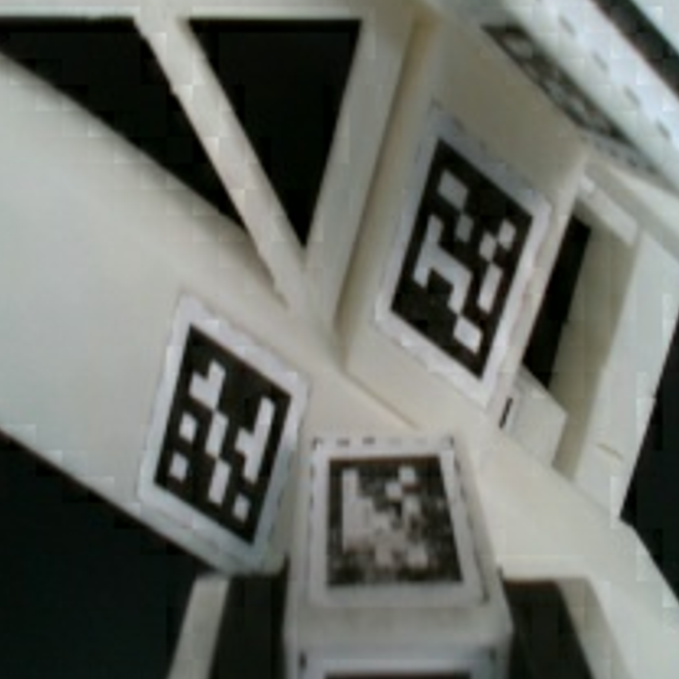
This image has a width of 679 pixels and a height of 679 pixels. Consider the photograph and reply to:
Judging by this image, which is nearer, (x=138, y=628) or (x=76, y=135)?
(x=76, y=135)

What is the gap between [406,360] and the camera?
0.097 m

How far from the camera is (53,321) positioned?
0.302ft

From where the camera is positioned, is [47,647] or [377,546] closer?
[377,546]

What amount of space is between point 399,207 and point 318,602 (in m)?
0.045

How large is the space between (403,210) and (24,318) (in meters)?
0.067

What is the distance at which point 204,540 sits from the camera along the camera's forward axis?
102mm

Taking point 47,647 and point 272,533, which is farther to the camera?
point 47,647

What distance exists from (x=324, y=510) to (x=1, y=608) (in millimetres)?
173

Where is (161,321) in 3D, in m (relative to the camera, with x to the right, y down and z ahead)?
(-0.032, -0.002, 0.093)

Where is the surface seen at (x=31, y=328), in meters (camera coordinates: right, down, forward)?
(-0.054, -0.001, 0.092)

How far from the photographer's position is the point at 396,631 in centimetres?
6.2

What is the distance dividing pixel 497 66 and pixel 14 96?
0.269ft

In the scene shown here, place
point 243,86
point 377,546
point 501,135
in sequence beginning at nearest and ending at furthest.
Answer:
point 377,546 < point 501,135 < point 243,86

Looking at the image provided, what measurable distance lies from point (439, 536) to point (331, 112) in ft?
0.422

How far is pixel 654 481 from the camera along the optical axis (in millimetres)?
216

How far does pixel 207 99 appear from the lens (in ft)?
0.312

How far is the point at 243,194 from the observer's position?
9.8 centimetres

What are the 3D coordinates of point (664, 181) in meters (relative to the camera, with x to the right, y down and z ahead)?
(0.043, -0.012, 0.067)

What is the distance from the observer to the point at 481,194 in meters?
0.092

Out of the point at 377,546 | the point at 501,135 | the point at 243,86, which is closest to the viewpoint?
the point at 377,546

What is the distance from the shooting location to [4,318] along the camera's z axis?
0.092 m

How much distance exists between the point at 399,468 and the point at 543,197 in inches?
1.59
